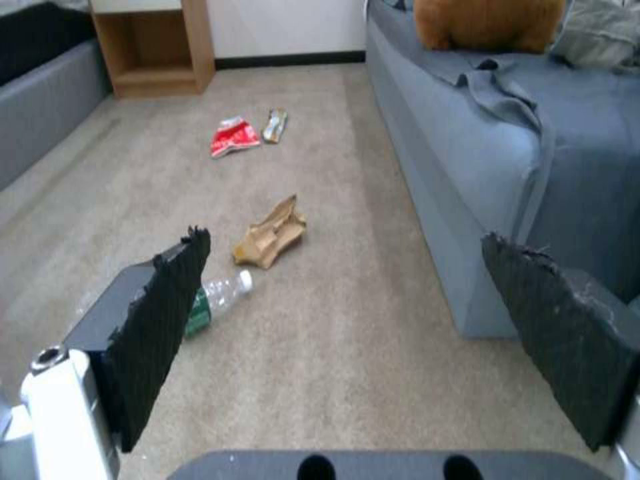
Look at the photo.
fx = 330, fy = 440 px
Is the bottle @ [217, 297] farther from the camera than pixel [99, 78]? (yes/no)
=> no
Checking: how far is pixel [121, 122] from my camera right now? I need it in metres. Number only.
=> 1.317
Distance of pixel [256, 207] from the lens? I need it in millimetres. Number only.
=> 898
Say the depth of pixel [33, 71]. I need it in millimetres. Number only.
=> 1135
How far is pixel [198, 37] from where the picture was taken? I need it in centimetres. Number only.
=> 152.6
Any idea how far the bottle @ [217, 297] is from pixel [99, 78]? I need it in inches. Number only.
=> 51.1
